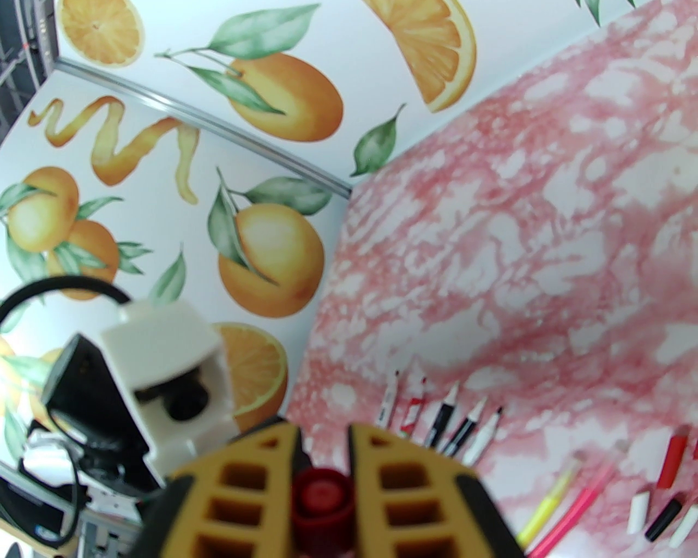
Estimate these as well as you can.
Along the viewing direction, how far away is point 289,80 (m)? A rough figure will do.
0.66 m

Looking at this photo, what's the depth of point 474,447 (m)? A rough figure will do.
0.30 m

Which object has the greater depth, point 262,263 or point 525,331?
point 262,263

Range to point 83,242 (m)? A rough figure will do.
0.67 m

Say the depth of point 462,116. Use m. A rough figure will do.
0.56 m

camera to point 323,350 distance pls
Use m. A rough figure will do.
0.68 m

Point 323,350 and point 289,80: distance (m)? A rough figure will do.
0.54 m

